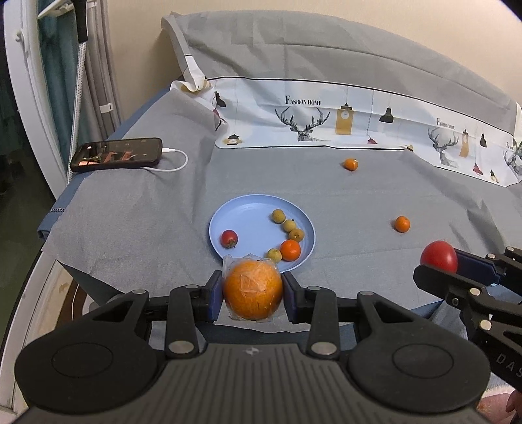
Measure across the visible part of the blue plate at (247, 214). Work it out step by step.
Real size: about 20.1 cm
Opposite edges: (211, 218), (315, 243)
Size in the image = sqrt((315 - 211)^2 + (243 - 218)^2) = 107 px
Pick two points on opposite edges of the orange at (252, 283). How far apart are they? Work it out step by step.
Real size: about 3.3 cm
Opposite edges: (252, 259), (252, 320)
Size in the image = 320 - 259 = 61 px
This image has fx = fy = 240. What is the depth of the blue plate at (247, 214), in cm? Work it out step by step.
Depth = focal length * real size / size in the image = 240 * 20.1 / 107 = 45.1 cm
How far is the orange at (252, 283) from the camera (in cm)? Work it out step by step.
Depth = focal length * real size / size in the image = 240 * 3.3 / 61 = 13.0 cm
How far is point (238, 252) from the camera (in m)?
0.432
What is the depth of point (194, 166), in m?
0.481
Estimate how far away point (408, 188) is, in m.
0.615
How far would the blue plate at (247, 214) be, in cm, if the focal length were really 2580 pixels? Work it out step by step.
Depth = focal length * real size / size in the image = 2580 * 20.1 / 107 = 484.7 cm
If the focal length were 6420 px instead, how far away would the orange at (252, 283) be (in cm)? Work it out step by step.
Depth = focal length * real size / size in the image = 6420 * 3.3 / 61 = 347.3 cm
